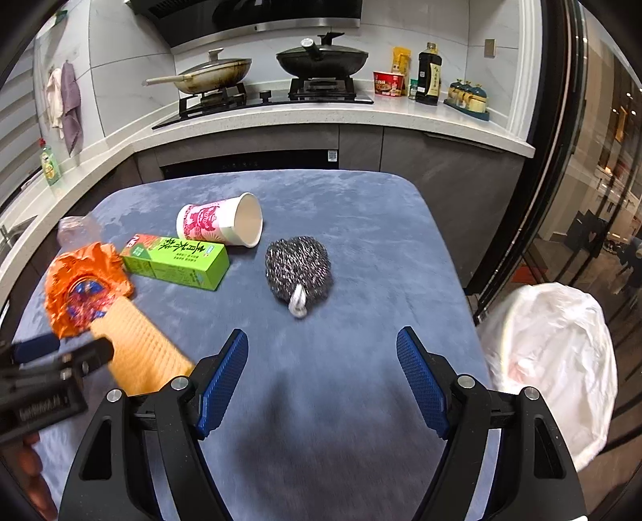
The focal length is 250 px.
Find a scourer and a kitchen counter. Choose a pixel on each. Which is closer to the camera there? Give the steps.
Scourer: pixel (299, 269), depth ≈ 19.4 cm
Kitchen counter: pixel (321, 116), depth ≈ 54.9 cm
Comparison: 19.4 < 54.9
Answer: scourer
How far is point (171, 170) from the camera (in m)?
0.664
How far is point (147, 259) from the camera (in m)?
0.223
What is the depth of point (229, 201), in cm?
22.9
